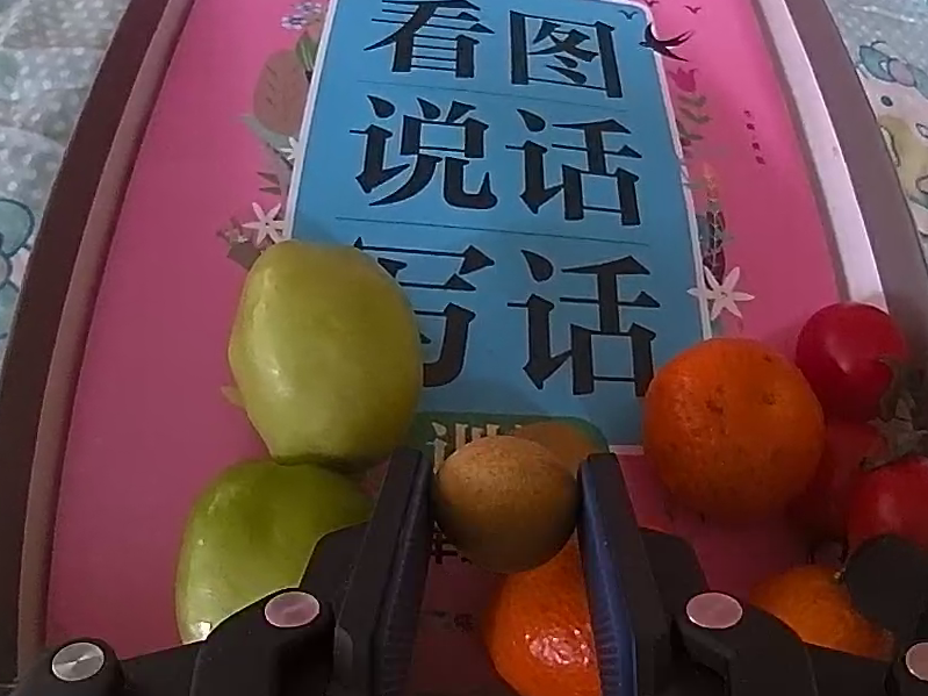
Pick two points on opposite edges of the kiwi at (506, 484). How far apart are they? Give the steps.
Real size: about 2.3 cm
Edge pixels: (506, 436), (506, 571)
Size in the image = 571 - 436 = 135 px
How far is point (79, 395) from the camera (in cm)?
14.5
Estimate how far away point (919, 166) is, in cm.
25.3
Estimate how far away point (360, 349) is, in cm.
13.1
